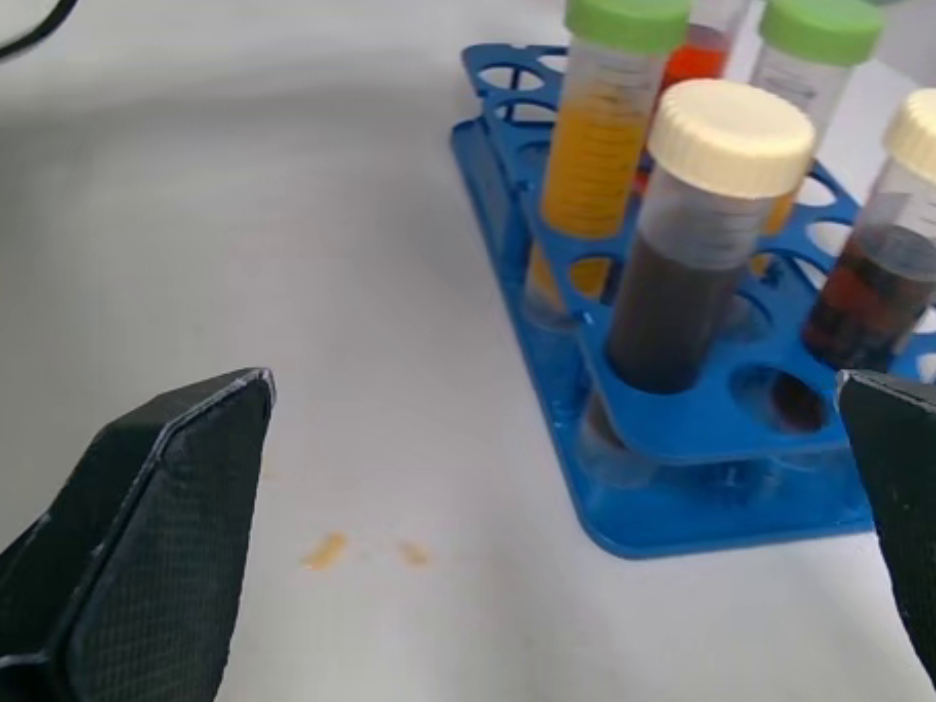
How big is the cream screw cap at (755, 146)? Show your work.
Actual size ≈ 3.5 cm
Edges: (658, 116), (809, 163)
Size in the image = √((809 − 658)² + (163 − 116)²) = 158 px
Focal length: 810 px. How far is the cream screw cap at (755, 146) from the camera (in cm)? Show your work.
Depth = focal length × actual size / size in the image = 810 × 3.5 / 158 = 17.9 cm
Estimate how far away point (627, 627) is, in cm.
21.0
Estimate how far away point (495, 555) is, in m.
0.22
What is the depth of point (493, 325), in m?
0.29
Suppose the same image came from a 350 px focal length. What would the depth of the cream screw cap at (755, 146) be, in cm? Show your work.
Depth = focal length × actual size / size in the image = 350 × 3.5 / 158 = 7.8 cm
